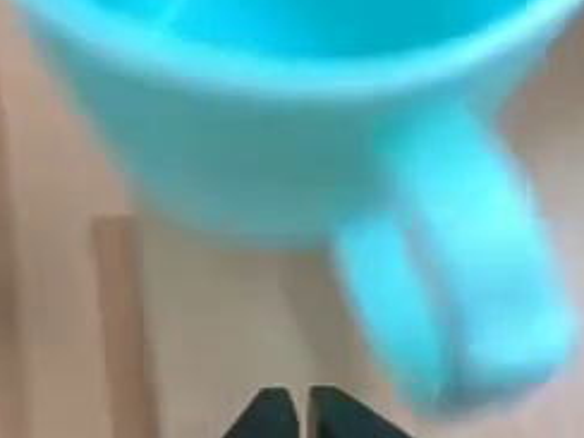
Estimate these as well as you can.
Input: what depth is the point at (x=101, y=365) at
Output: 11.8 in
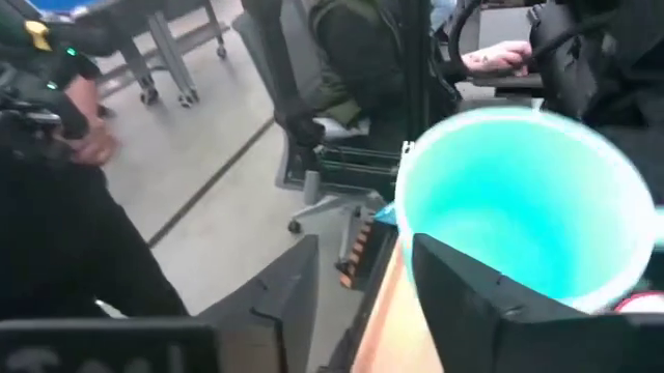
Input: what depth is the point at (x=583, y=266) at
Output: 5.1 in
